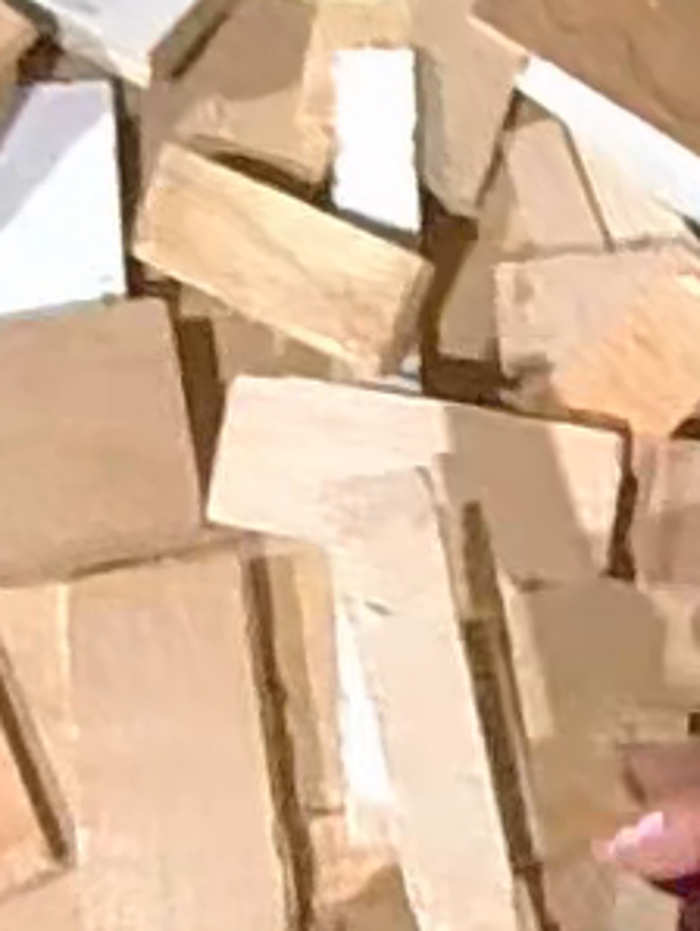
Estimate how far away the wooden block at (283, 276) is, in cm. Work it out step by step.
Endpoints: (143, 199), (419, 328)
Real span: about 7.9 cm
Span in the image = sqrt((419 - 143)^2 + (328 - 199)^2) = 305 px
Focal length: about 1770 px
Distance = focal length * real span / span in the image = 1770 * 7.9 / 305 = 45.8 cm
